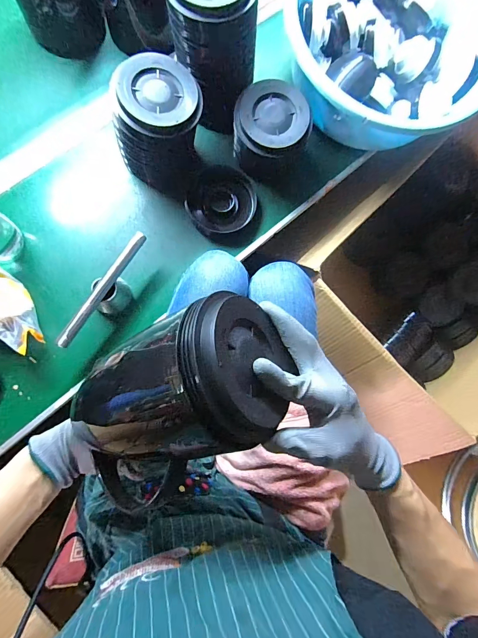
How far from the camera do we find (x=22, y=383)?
0.531 meters

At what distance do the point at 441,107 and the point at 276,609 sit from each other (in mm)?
758

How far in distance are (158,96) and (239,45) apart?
0.513 feet

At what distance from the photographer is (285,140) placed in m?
0.523

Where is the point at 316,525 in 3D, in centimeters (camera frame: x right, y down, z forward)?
(10.9, 29.0, 47.5)

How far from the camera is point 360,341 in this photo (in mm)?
636

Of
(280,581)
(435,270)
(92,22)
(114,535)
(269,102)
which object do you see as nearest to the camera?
(280,581)

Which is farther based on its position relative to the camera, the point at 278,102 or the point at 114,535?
the point at 278,102

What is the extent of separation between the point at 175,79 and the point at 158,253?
0.255 meters

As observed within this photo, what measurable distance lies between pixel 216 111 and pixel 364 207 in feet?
1.114

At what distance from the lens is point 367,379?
0.674 metres

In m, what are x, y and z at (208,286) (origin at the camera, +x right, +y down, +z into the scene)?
(-0.042, -0.044, 0.460)

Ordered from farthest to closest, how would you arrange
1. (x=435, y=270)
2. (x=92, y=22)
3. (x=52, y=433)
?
(x=435, y=270)
(x=92, y=22)
(x=52, y=433)

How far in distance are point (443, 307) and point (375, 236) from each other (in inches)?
10.36

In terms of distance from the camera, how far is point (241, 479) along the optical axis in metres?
0.483

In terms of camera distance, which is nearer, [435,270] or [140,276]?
[140,276]

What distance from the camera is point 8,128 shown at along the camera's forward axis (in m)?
0.600

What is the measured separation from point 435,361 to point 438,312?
133 millimetres

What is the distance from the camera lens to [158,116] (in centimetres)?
46.6

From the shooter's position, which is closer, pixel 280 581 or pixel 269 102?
pixel 280 581

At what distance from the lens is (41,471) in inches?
13.50

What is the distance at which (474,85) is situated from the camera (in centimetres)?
57.2

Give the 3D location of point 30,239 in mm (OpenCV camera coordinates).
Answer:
(-341, -130, 555)
